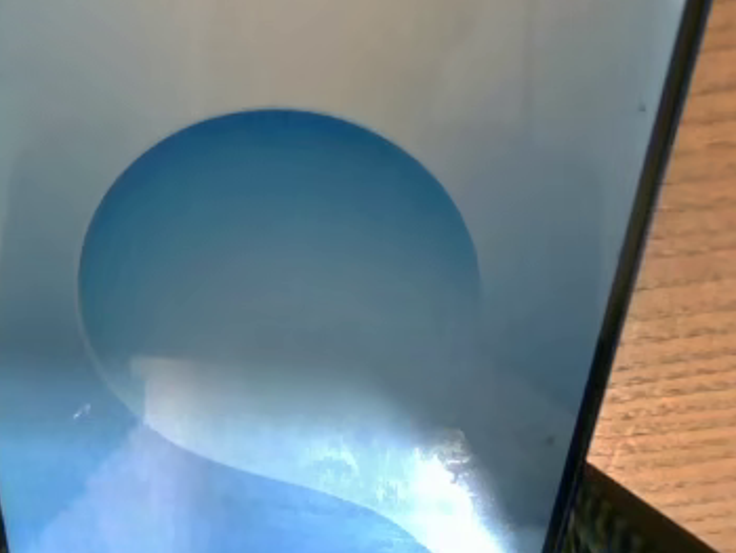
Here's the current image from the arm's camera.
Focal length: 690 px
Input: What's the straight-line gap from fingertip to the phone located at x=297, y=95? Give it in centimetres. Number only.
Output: 6
